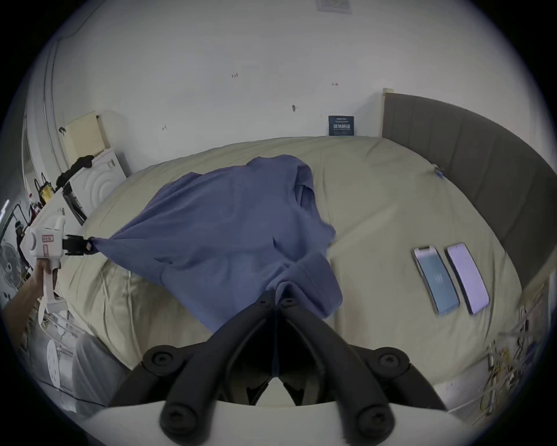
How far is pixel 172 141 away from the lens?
3.356 ft

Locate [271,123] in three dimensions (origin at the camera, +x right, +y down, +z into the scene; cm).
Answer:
(-4.8, -65.5, 96.1)

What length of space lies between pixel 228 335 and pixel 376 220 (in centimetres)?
36.2

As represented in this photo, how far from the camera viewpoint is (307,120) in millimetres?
937

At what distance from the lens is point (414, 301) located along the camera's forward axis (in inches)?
7.50

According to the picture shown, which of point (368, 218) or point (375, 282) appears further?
point (368, 218)

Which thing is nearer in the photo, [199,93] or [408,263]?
[408,263]

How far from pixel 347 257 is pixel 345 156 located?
463 millimetres

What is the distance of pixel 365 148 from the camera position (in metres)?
0.636

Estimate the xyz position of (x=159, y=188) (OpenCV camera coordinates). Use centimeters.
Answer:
(-55.4, -16.1, 62.6)

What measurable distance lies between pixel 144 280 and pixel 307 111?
1156 mm

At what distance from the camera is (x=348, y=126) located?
925 mm

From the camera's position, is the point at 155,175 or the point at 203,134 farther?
the point at 203,134

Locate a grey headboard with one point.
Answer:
(470, 157)

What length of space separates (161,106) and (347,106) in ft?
4.365

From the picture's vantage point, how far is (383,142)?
2.269 feet

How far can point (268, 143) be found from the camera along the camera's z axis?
2.806 feet

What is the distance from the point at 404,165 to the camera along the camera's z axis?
46.7 centimetres
